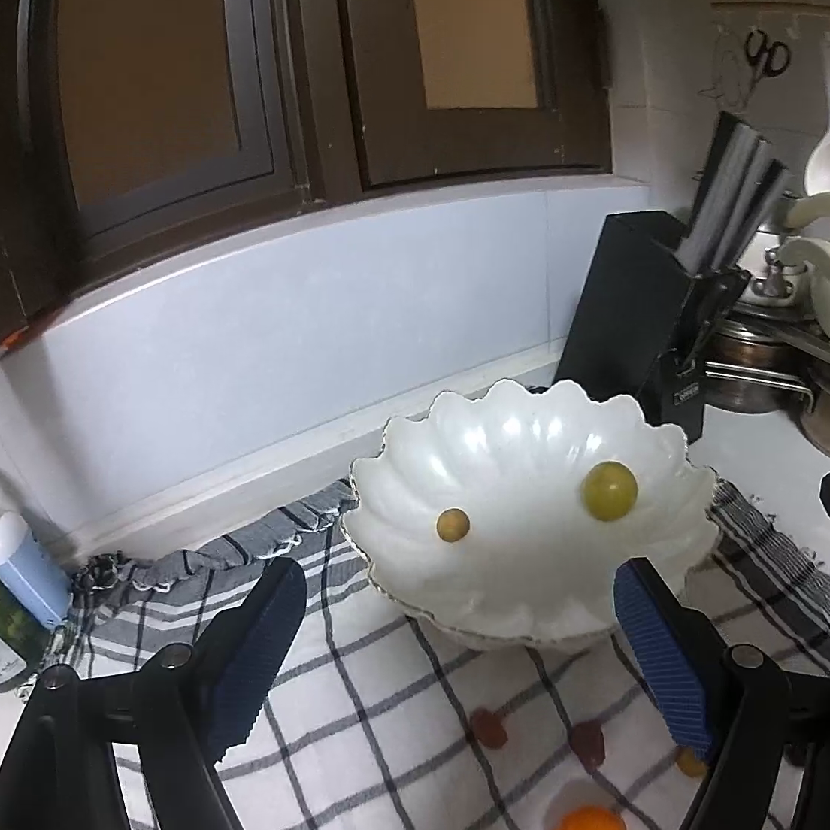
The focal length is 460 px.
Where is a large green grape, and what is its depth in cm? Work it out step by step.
Pixel: (609, 490)
Edge pixels: (600, 462), (618, 519)
Span in pixels = sqrt((618 - 600)**2 + (519 - 462)**2) = 60 px
Real span ~ 4.9 cm
Depth = focal length * real span / span in pixels = 460 * 4.9 / 60 = 37.6 cm
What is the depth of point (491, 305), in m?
0.470
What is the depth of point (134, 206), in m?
0.346
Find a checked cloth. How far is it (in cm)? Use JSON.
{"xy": [346, 711], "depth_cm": 25.9}
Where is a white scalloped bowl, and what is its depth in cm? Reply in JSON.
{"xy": [510, 605], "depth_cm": 31.3}
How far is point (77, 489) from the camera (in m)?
0.318
